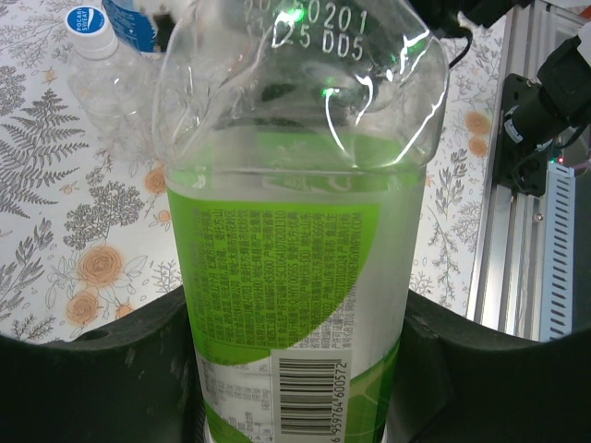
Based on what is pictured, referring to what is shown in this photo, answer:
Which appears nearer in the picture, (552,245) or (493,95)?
(552,245)

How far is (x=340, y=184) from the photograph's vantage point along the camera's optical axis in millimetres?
60

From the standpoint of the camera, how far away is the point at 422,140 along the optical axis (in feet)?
0.213

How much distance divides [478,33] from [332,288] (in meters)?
0.667

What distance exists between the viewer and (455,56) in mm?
543

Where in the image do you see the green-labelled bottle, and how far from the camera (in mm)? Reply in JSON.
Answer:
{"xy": [295, 232], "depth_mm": 63}

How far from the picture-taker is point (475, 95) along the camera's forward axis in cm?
52.5

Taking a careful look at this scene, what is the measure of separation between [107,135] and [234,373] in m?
0.369

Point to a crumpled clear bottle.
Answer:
(106, 84)

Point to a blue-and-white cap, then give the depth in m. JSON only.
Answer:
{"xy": [86, 19], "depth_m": 0.260}

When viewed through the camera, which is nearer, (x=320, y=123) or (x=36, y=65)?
(x=320, y=123)

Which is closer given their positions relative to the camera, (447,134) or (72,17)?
(72,17)

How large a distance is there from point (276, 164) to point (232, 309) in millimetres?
31

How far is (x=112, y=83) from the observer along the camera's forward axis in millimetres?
298

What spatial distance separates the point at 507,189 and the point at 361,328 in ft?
1.607

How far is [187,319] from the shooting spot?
92 mm

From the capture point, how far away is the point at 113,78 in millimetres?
295

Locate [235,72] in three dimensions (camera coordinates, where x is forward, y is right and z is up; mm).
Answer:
(63, -10, 26)

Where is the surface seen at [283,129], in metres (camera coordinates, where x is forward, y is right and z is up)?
(0.060, -0.001, 0.015)

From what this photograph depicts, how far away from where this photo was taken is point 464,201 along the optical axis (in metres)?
0.454
